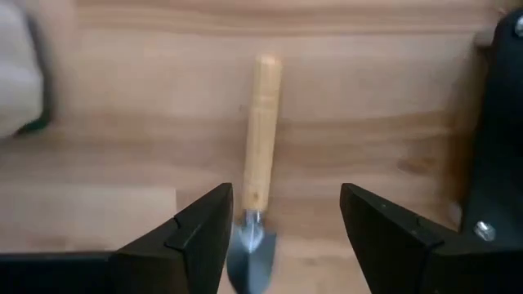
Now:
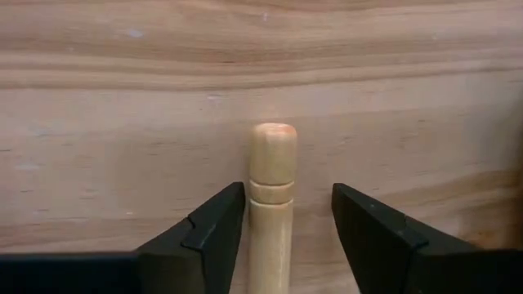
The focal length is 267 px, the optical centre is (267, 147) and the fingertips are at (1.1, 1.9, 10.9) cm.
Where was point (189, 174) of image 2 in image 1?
[215, 90]
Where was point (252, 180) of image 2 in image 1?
[252, 92]
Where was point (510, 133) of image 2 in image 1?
[450, 83]
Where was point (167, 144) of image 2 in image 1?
[202, 70]
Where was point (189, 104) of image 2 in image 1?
[218, 45]
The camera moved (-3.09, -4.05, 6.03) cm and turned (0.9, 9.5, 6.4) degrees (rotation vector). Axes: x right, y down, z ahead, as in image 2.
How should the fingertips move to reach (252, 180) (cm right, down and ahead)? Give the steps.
In image 1: (252, 92)
Lens distortion: small
With the camera's turn undone = (252, 92) rotated by (-0.9, -9.5, -6.4) degrees = (201, 100)
Shift in y = 100 - 180 = -80 px
Pixels from centre = 100 - 147 = -47 px
Depth = (focal length × move down - pixels from centre × move ahead) / shift = (267 × (-4.05) - (-47) × 6.03) / (-80) = (-1081.35 - (-283.41)) / (-80) = -797.94 / (-80) = 10.0 cm
Right of the camera = (x - centre x) × depth / focal length = (252 - 267) × 10.0 / 267 = -0.6 cm
Down from the camera = (y - centre y) × depth / focal length = (180 - 147) × 10.0 / 267 = 1.2 cm
From the fingertips = (right, down, depth) - fingertips = (-0.6, 1.2, 10.0) - (1.1, 1.9, 10.9) = (-1.7, -0.7, -0.9) cm
Is that point where the fingertips would close? yes
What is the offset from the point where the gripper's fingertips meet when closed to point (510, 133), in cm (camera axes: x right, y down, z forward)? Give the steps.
In image 1: (450, 83)
Lens distortion: small
With the camera's turn undone = (450, 83) rotated by (-0.9, -9.5, -6.4) degrees = (384, 77)
Shift in x = 384 - 510 = -126 px
Pixels from centre = 384 - 267 = 117 px
Depth = (focal length × move right - pixels from centre × move ahead) / shift = (267 × (-3.09) - 117 × 6.03) / (-126) = (-825.03 - 705.51) / (-126) = -1530.54 / (-126) = 12.1 cm
Right of the camera ≈ 11.2 cm
Down from the camera ≈ -0.6 cm
From the fingertips = (right, down, depth) - fingertips = (11.2, -0.6, 12.1) - (1.1, 1.9, 10.9) = (10.1, -2.5, 1.2) cm
Is that point where the fingertips would close? no
